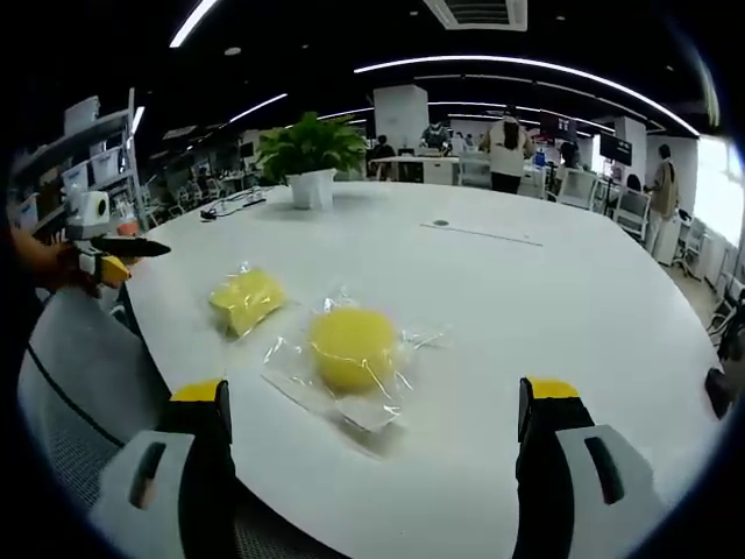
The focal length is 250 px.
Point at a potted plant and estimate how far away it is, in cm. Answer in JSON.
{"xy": [304, 154], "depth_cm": 67.7}
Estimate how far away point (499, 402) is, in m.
0.173
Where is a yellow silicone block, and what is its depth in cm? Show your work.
Pixel: (353, 340)
Endpoints: (312, 349), (395, 349)
Size in pixels = 395 - 312 = 83 px
Real size ~ 7.1 cm
Distance from the camera = focal length * real size / size in pixels = 250 * 7.1 / 83 = 21.4 cm
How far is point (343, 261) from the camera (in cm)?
42.9
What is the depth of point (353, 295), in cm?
33.5
